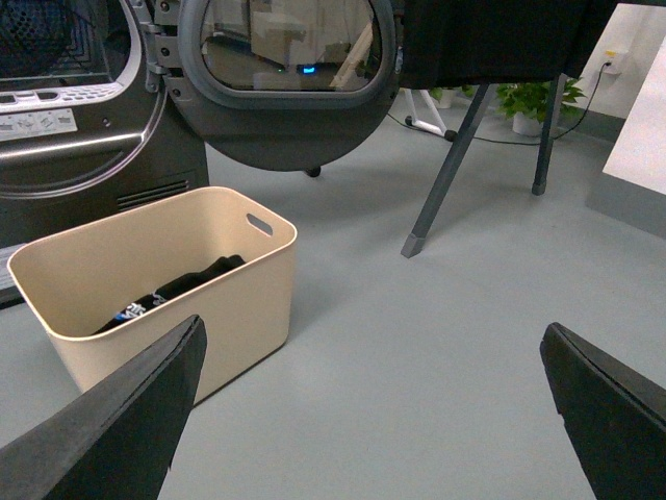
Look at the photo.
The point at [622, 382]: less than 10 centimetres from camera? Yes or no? Yes.
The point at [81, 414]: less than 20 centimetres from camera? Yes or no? Yes.
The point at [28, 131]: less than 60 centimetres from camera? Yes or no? No.
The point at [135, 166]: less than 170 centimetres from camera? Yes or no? Yes.
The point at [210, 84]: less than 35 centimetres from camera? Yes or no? No.
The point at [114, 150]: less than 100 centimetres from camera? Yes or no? Yes.
